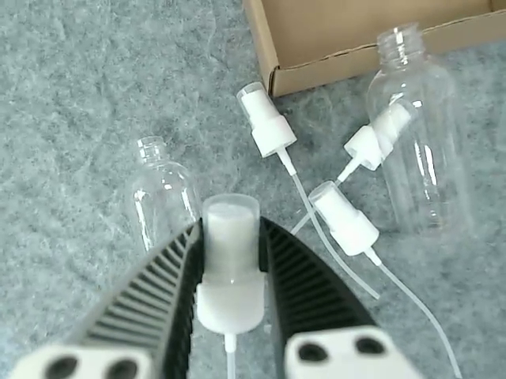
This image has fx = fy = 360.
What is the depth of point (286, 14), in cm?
22.3
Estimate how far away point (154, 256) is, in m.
0.109
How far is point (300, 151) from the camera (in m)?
0.217
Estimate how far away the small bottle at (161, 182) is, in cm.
22.2
